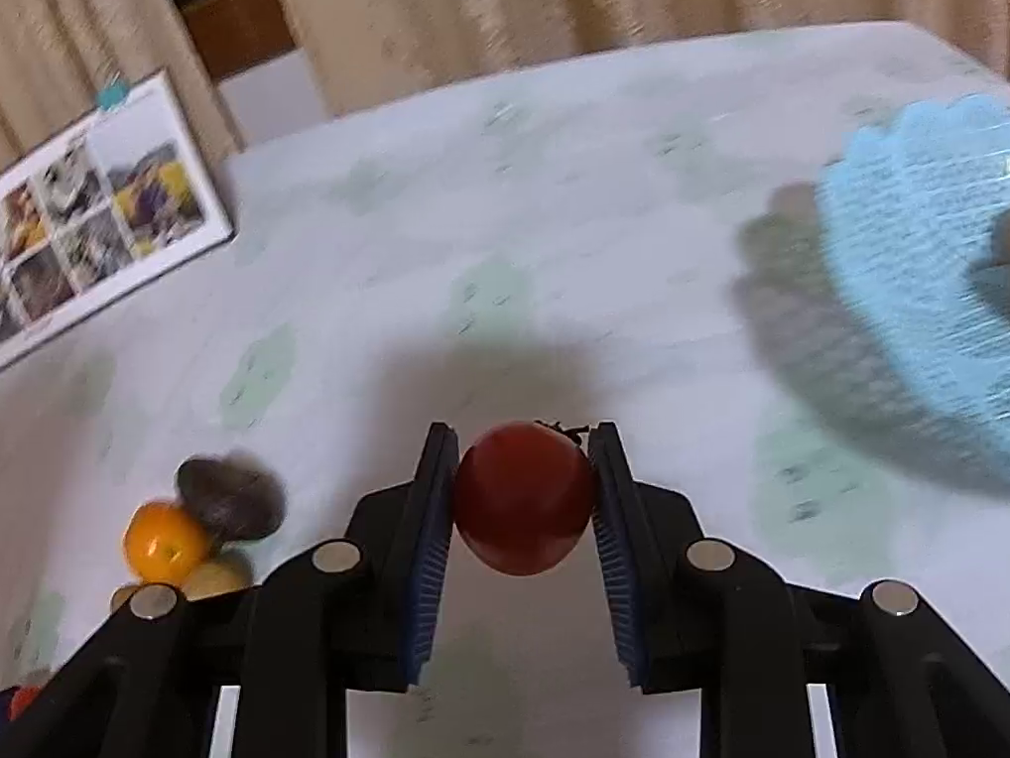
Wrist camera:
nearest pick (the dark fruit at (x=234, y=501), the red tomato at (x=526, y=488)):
The red tomato.
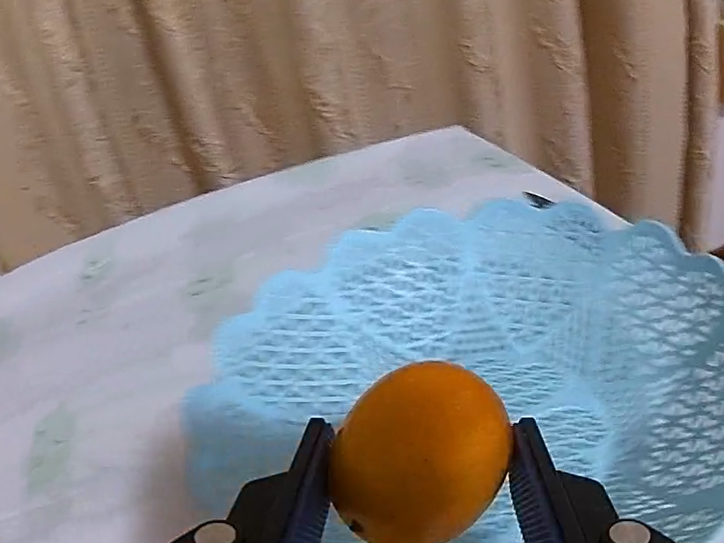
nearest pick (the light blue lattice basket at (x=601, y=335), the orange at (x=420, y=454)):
The orange.
